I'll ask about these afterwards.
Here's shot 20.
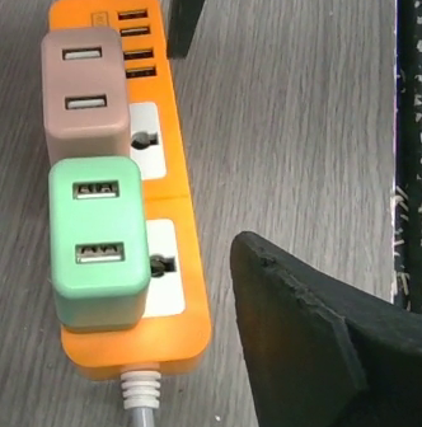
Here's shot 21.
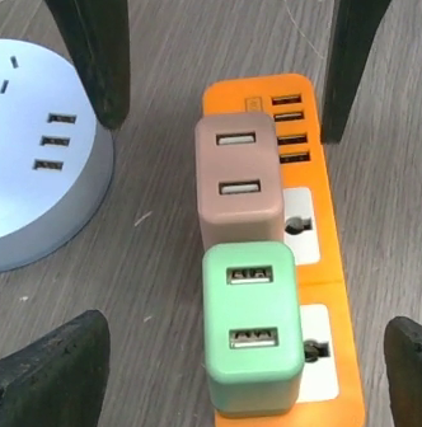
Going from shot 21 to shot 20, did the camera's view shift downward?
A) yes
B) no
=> A
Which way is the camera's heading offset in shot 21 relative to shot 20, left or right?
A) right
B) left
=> B
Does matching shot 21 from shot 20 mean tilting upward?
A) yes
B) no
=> A
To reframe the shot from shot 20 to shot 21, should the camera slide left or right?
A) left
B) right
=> A
